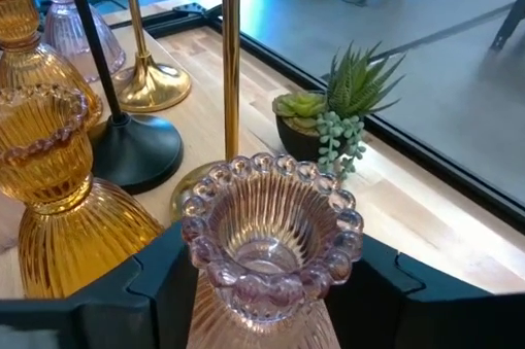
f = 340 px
> From the tips of the fingers, how far forward along the approach axis is the ribbed amber holder near column 17, row 135? I need it in centimeters.
0.7 centimetres
> What planar nudge makes the fingers point straight at the ribbed amber holder near column 17, row 135?
A) 7.8 centimetres to the right, then 3.0 centimetres up
B) 7.8 centimetres to the left, then 3.0 centimetres up
C) 7.8 centimetres to the right, then 3.0 centimetres down
D) 7.8 centimetres to the left, then 3.0 centimetres down
B) 7.8 centimetres to the left, then 3.0 centimetres up
> How much approach distance remains between the fingertips and the gold stem near column 232, row 137?
A) 2.3 centimetres
B) 4.8 centimetres
B) 4.8 centimetres
> Up or down in my own frame, to aim at the gold stem near column 232, row 137?
A) down
B) up
B) up
> How far must the arm move sideways so the gripper is aligned with the gold stem near column 232, row 137? I need it in centimeters.
0.9 centimetres to the left
